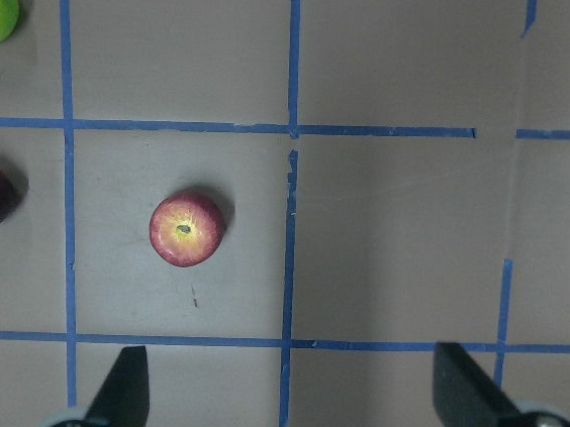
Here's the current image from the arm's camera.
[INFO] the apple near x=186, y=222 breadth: 73 mm.
